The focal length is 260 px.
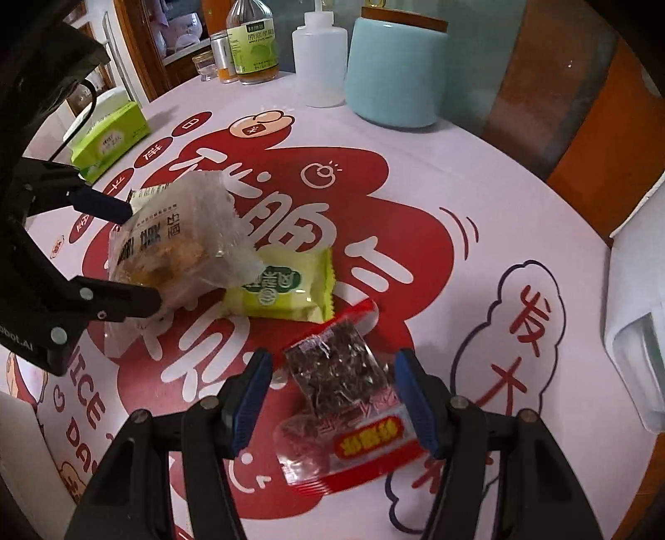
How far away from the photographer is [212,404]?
0.07 metres

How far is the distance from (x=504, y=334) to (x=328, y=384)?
0.402 feet

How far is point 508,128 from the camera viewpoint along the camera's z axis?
0.759ft

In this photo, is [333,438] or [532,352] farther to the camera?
[532,352]

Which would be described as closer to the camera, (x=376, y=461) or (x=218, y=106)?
(x=376, y=461)

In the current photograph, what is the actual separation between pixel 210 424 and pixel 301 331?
8.5 cm

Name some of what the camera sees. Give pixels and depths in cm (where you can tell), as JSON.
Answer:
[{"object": "frosted glass panel", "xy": [477, 50]}, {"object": "round table", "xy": [477, 165], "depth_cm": 21.1}]

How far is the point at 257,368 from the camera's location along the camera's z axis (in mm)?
99

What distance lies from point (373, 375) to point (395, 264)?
7.6cm

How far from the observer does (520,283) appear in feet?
0.52

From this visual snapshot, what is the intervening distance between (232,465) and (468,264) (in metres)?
0.20

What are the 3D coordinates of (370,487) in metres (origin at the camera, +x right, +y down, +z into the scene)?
(0.021, 0.113, 0.109)

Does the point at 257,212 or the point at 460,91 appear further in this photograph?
the point at 460,91

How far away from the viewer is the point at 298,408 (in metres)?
0.13

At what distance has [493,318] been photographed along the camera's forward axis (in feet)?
0.48

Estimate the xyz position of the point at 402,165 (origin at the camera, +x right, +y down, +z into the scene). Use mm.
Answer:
(63, -110, 206)

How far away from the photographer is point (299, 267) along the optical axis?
5.74 inches

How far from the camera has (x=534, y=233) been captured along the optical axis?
6.97 inches
